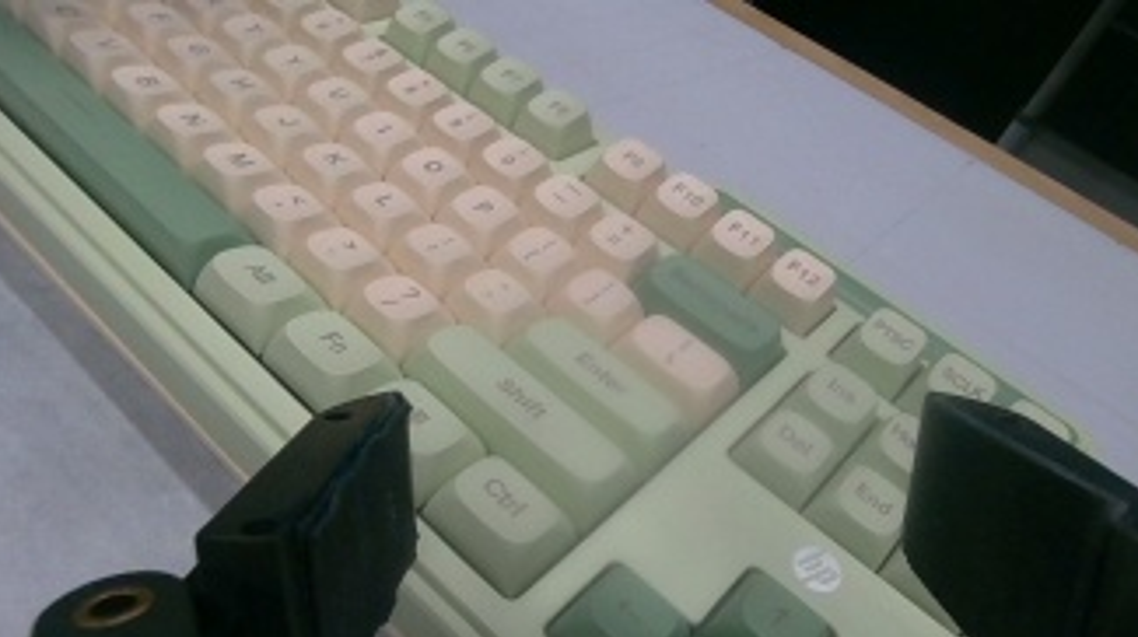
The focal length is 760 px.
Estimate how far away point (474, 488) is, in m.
0.133
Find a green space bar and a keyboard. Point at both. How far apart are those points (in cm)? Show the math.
Green space bar: at (166, 211), depth ~ 15.9 cm
Keyboard: at (341, 218), depth ~ 17.7 cm
Difference across the image ~ 3.1 cm
Depth difference = 17.7 - 15.9 = 1.8 cm
Distance = sqrt(difference across the image**2 + depth difference**2) = sqrt(3.1**2 + 1.8**2) = 3.6 cm
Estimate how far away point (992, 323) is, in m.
0.281
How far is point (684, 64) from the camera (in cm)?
36.3
